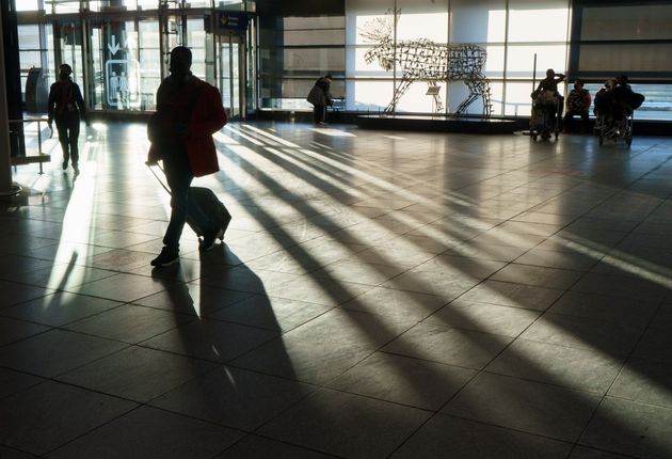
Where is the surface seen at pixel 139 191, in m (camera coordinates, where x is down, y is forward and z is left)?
(-0.49, 10.14, 2.56)

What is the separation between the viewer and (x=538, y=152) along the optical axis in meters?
15.8

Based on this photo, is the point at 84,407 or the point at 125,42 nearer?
the point at 84,407

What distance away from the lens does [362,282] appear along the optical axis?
5.77 meters

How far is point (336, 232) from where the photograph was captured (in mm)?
7645

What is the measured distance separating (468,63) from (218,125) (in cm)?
1717

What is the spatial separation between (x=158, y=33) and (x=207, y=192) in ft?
68.3

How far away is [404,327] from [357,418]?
136cm

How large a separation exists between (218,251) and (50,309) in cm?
192

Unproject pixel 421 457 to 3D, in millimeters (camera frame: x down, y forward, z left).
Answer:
(895, 3068, -337)

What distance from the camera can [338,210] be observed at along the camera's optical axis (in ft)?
29.2

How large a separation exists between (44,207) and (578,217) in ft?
19.6

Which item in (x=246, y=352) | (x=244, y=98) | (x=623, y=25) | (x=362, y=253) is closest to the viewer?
(x=246, y=352)

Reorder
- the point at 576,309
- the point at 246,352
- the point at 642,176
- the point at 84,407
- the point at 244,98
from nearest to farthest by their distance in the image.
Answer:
the point at 84,407 → the point at 246,352 → the point at 576,309 → the point at 642,176 → the point at 244,98

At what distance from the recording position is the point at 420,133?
20906 mm

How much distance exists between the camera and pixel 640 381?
3846 mm

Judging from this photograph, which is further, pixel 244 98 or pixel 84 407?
pixel 244 98

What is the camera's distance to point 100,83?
27.2 meters

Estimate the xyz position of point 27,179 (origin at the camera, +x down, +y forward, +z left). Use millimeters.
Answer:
(-715, 11258, 4453)

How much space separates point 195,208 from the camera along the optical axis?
6.53m

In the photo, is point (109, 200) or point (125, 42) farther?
point (125, 42)

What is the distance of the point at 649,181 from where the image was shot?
11375mm

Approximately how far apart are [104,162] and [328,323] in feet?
31.7
